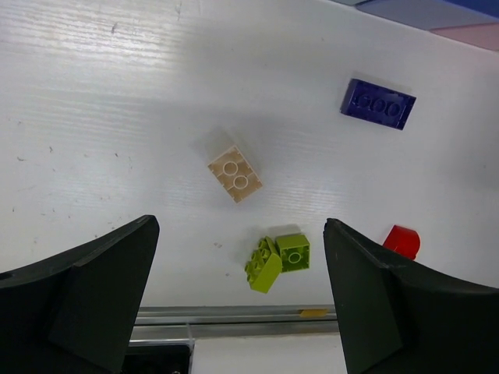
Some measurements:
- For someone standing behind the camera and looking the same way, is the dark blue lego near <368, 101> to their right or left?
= right
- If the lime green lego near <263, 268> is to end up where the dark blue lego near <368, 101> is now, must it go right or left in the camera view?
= right
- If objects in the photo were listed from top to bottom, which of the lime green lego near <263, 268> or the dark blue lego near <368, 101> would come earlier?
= the dark blue lego
